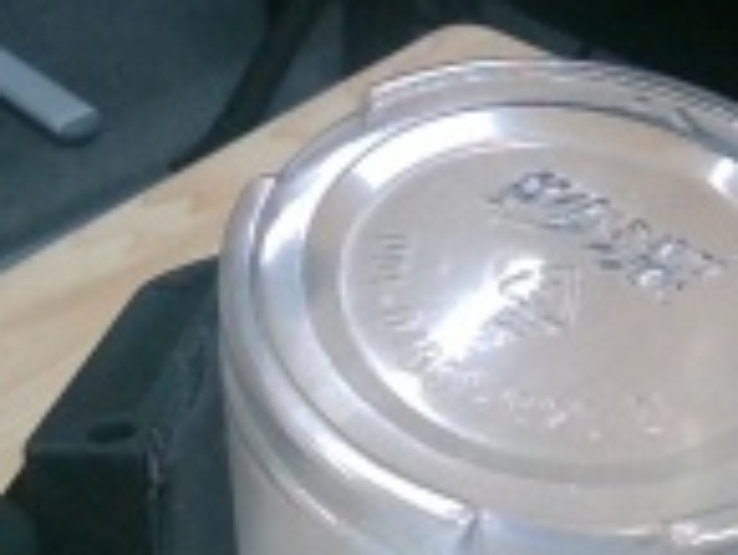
- spatial distance pixel (710, 420) to pixel (623, 211) (millimeters): 23
- pixel (63, 12) depth (from camera) (millimeters): 1870
- pixel (114, 450) distance from lens (millimeters): 74
